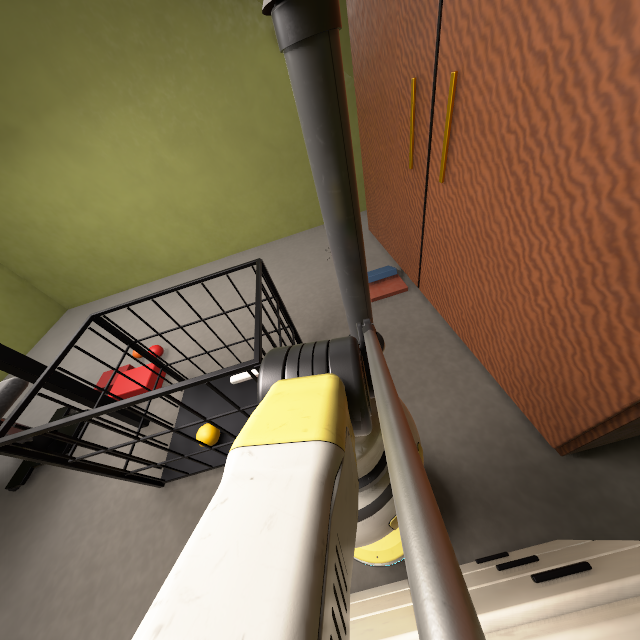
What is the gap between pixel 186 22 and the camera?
80.33 inches

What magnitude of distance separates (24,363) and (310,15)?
1917mm

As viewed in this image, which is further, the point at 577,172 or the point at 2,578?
the point at 2,578

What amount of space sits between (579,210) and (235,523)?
111.1cm

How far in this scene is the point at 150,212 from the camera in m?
2.98

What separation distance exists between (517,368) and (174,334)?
2944 millimetres

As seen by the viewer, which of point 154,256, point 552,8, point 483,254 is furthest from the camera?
point 154,256

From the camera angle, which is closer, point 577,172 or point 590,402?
point 577,172

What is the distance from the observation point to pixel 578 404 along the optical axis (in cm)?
89.7

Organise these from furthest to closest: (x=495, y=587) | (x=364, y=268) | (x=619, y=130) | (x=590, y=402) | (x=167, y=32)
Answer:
(x=167, y=32)
(x=590, y=402)
(x=619, y=130)
(x=495, y=587)
(x=364, y=268)

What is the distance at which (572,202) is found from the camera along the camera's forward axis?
71.1 centimetres

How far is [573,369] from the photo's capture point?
2.864 feet

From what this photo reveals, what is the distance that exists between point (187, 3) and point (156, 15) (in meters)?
0.29

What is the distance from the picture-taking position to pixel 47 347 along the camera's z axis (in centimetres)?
301.7

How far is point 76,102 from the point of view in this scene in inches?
88.05

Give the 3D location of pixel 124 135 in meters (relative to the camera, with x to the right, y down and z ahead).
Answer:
(-2.096, -1.978, 2.452)

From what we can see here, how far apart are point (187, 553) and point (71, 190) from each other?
13.695 feet

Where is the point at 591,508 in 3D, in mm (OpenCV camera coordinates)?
(1149, 798, 968)

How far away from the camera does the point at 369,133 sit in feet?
6.63

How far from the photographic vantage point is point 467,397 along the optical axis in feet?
4.51

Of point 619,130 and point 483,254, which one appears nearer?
point 619,130

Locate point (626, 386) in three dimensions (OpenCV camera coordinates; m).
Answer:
(0.968, 0.210, 0.722)

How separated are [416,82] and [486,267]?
1.07 m
